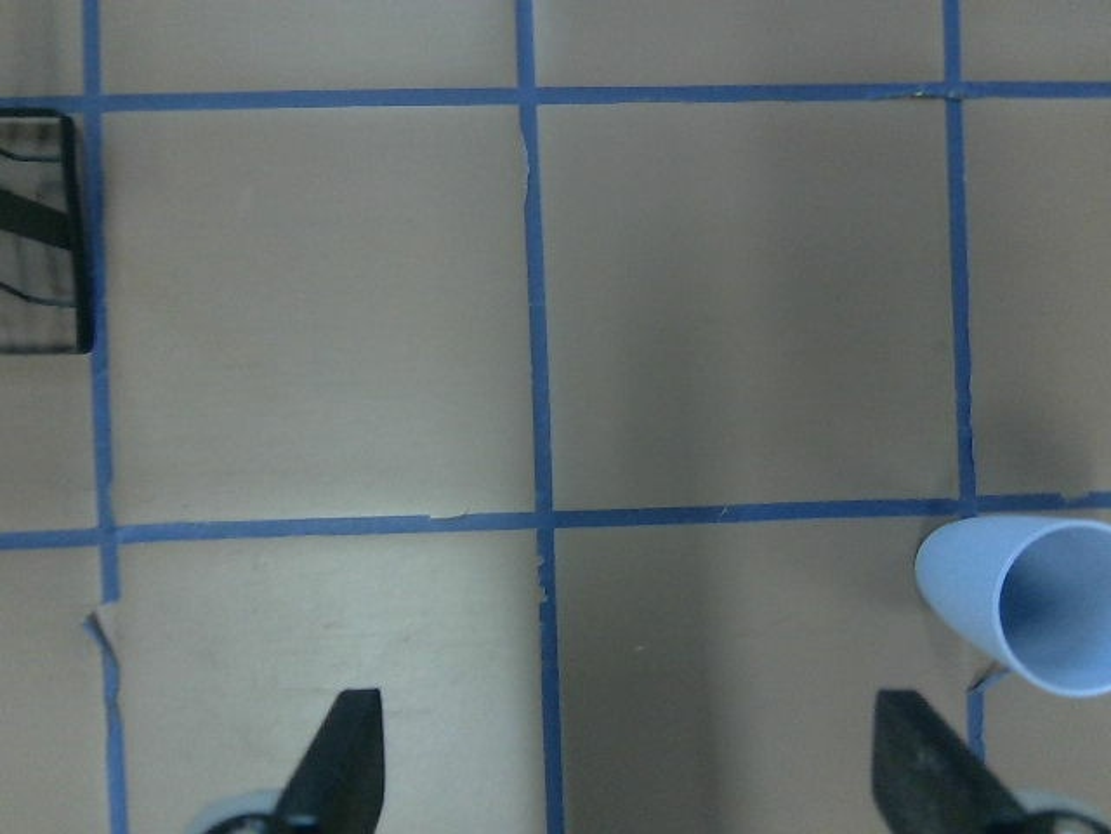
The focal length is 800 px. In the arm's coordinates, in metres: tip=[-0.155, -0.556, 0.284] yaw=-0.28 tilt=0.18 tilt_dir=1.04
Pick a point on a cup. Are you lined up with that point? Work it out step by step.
Cup: pixel (1019, 582)
Where the gripper would land: (565, 555)
Offset right in the picture: about 0.253 m
Offset up in the picture: about -0.022 m
Picture right, in the arm's axes = (cos(yaw), sin(yaw)) = (cos(-0.28), sin(-0.28)) = (0.961, -0.276)
Picture up, in the arm's axes = (-sin(yaw), cos(yaw)) = (0.276, 0.961)
Move = offset right * picture right + offset up * picture up = 0.253 * (0.961, -0.276) + (-0.022) * (0.276, 0.961) = (0.237, -0.091) m
Goal = tip + move = (-0.155, -0.556) + (0.237, -0.091) = (0.082, -0.647) m
Length of the move = sqrt(0.237^2 + (-0.091)^2) = 0.254 m
Lined up (within 0.02 m)? 0.254 >= 0.02, so no
